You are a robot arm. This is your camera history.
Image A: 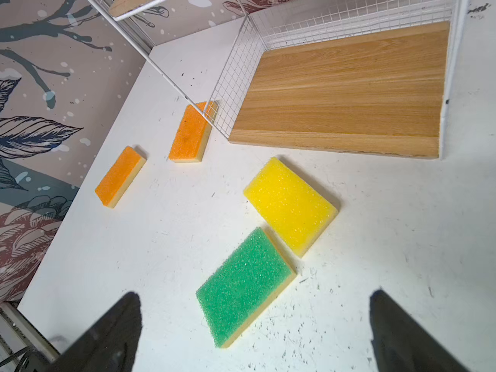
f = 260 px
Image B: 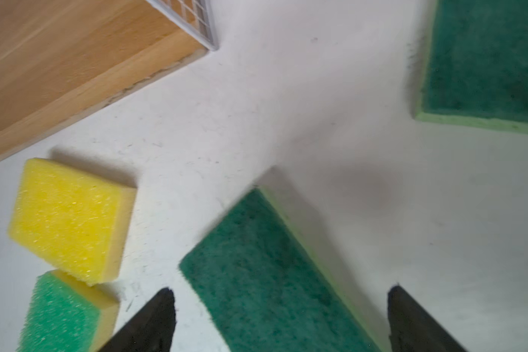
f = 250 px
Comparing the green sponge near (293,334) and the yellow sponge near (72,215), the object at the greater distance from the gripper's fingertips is the yellow sponge.
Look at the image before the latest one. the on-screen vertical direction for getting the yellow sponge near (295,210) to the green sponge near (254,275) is down
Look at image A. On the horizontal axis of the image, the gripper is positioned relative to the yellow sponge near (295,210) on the left.
